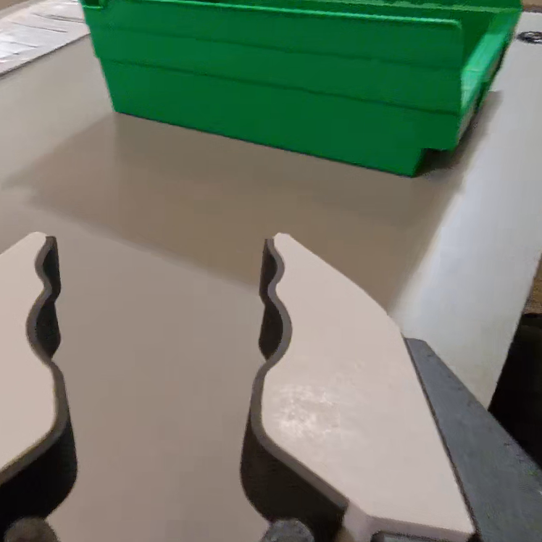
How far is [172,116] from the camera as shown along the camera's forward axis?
16.16 inches

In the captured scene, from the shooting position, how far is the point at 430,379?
8.9 cm

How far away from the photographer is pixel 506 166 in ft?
1.227

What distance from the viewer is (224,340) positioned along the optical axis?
25.0 cm

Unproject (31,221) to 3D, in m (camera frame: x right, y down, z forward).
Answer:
(-0.167, -0.035, 0.315)

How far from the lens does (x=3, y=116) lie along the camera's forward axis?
0.434m

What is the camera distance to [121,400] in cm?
22.1

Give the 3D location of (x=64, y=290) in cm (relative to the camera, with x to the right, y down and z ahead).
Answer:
(-12.2, 1.1, 27.0)

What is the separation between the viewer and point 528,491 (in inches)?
2.92

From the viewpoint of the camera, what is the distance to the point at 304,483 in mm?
69

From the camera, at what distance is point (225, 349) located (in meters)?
0.246

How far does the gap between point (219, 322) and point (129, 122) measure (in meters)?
0.249

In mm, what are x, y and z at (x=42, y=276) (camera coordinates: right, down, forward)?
(-49, 1, 97)
